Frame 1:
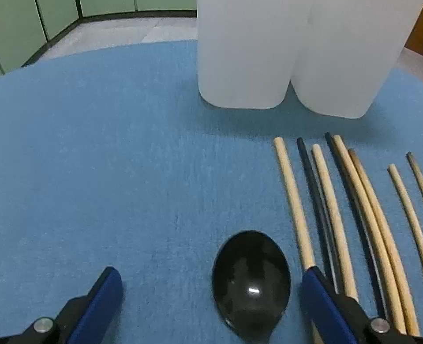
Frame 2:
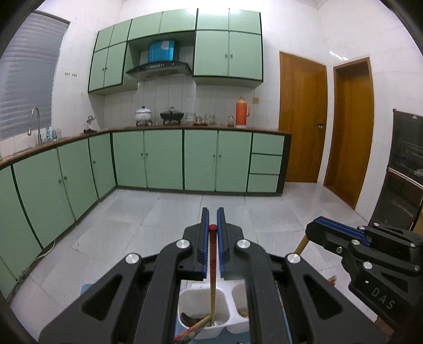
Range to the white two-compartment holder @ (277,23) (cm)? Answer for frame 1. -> roughly 13.8 centimetres
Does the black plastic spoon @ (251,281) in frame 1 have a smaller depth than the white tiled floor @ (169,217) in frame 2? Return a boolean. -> true
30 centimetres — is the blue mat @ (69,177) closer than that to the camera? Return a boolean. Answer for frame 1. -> true
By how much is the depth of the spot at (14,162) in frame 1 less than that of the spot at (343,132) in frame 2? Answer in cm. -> 177.7 centimetres
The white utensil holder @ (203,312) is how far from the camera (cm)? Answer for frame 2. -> roughly 17.9 centimetres
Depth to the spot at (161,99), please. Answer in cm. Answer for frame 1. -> roughly 20.6 centimetres
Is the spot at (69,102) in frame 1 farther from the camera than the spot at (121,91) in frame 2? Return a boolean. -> false
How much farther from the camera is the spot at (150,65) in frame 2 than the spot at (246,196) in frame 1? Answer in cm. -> 132.2 centimetres
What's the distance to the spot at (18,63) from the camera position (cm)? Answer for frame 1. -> roughly 112.4 centimetres
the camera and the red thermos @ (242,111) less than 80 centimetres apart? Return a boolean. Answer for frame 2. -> false
